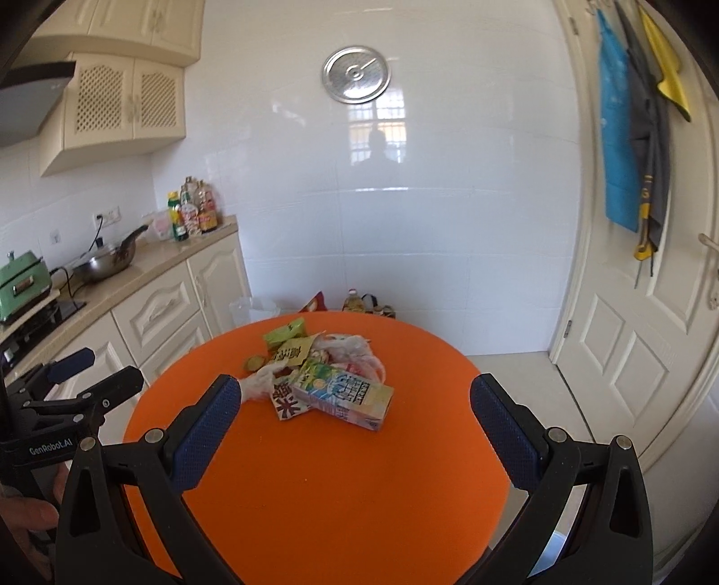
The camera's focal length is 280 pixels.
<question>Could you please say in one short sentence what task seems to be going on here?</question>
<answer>Someone seems to be using a hand-held gripper to pick up or sort the items piled on the table.</answer>
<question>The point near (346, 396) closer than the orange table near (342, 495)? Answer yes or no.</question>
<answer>No.</answer>
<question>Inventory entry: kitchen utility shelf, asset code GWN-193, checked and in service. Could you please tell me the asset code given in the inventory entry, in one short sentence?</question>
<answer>The asset code is GWN-193.</answer>
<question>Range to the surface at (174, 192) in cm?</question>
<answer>108.4 centimetres.</answer>
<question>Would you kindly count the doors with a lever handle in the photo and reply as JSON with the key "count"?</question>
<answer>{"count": 1}</answer>
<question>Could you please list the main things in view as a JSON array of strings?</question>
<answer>["round table", "packets and a box", "plastic bag", "kitchen cabinets", "countertop", "pan", "bottles", "green appliance", "range hood", "round metal disc on the wall", "door", "hanging cloth items", "gripper"]</answer>
